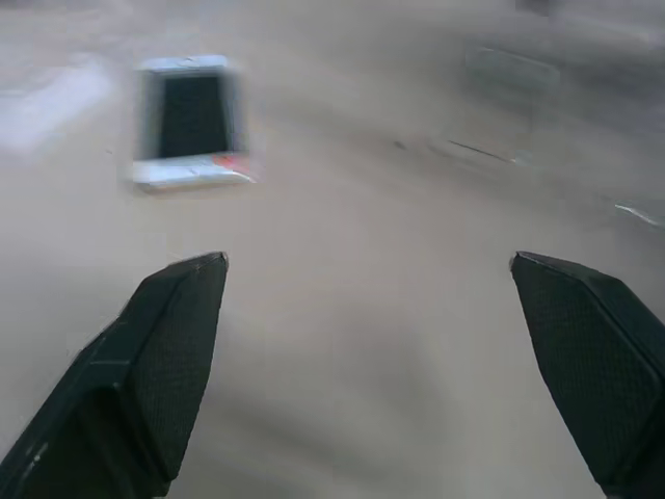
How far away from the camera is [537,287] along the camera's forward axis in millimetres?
90

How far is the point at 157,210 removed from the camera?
19.4 cm

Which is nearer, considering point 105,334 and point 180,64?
point 105,334

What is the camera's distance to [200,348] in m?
0.082

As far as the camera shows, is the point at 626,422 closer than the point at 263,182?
Yes

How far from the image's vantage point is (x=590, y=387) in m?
0.070

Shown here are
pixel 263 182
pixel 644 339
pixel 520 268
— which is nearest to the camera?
pixel 644 339

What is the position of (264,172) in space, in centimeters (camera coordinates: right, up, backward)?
(-3.5, 4.0, -21.1)

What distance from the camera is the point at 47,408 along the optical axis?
0.055 m

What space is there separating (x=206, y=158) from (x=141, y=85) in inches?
3.25

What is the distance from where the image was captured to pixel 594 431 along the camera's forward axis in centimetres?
6.9

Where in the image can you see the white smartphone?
[191, 121]

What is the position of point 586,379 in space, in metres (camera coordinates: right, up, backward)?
(0.044, -0.023, -0.071)

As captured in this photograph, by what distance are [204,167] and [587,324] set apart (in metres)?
0.185

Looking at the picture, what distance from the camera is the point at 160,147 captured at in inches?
8.53

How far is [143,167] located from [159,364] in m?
0.169

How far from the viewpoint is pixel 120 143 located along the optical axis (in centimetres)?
21.8

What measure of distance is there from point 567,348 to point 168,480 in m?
0.075
